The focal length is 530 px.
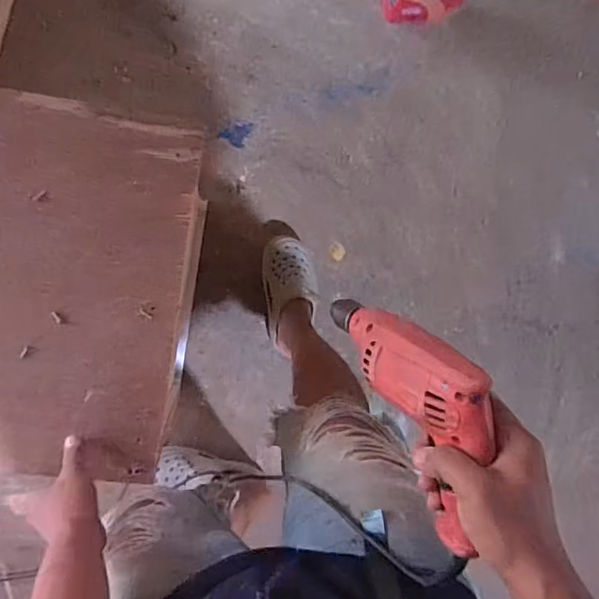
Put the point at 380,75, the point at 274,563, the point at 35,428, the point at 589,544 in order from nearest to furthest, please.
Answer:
the point at 274,563 < the point at 35,428 < the point at 380,75 < the point at 589,544

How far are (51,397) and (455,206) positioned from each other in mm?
1115

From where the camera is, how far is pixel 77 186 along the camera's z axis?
67.0cm

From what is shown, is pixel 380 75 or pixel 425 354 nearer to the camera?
pixel 425 354

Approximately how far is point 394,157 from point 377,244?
237mm

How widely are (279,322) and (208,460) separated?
0.361m

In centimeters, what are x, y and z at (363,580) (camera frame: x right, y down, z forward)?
(5.7, 25.2, 49.0)

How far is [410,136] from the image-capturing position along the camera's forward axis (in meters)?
1.407

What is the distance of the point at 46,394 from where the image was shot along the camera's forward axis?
26.31 inches

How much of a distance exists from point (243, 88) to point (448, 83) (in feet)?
1.896

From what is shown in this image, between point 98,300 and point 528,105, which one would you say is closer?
point 98,300

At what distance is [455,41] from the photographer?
4.738 feet

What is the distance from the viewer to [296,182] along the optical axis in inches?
52.56

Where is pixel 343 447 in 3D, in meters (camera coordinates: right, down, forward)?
(0.055, 0.187, 0.681)

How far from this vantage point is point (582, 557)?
1921mm

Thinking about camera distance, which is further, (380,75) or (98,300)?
(380,75)

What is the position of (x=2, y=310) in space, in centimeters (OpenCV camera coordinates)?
(-37.5, 1.4, 65.8)

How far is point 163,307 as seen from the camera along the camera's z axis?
68.2 centimetres

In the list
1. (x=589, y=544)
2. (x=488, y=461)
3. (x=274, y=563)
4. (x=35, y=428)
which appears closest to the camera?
(x=488, y=461)

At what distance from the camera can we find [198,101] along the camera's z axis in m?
1.275

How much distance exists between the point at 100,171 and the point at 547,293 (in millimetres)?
1248

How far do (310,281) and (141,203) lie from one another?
64.3cm

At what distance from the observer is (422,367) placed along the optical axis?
17.03 inches
